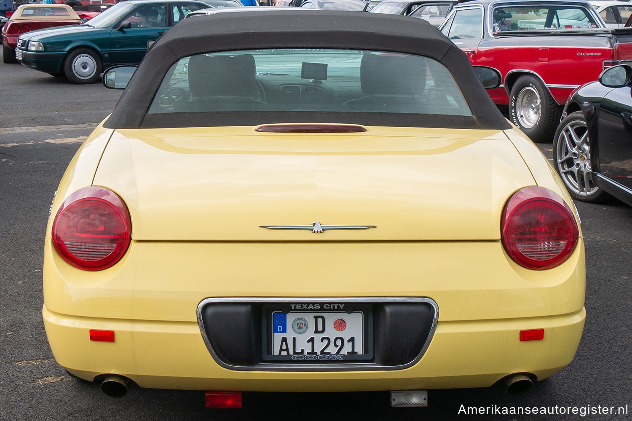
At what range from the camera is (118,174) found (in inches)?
86.7

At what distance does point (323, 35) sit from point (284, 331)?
1.48m

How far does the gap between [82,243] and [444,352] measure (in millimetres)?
1178

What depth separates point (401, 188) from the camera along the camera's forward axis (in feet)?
6.91

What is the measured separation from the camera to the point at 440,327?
2053mm

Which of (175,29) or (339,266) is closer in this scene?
(339,266)

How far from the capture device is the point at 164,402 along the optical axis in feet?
8.87

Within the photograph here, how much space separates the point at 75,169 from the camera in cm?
234

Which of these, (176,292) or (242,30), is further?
(242,30)

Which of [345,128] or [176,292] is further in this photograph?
[345,128]

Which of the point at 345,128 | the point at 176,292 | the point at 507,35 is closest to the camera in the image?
the point at 176,292

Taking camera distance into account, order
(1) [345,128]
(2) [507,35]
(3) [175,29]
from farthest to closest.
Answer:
(2) [507,35] → (3) [175,29] → (1) [345,128]

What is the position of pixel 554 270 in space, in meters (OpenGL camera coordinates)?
(0.77, -0.19, -2.16)

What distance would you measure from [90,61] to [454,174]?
43.9 feet

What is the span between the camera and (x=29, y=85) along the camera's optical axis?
45.6 ft

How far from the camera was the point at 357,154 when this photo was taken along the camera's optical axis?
2316mm

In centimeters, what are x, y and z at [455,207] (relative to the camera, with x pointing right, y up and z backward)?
(43, 1, -208)

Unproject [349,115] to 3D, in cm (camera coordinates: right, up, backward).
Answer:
(13, 39, -272)

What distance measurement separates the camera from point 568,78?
766 centimetres

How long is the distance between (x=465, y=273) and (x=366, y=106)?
102 cm

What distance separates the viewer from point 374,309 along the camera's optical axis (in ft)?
6.78

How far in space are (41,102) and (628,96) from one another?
974cm

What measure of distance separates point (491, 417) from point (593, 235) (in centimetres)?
267
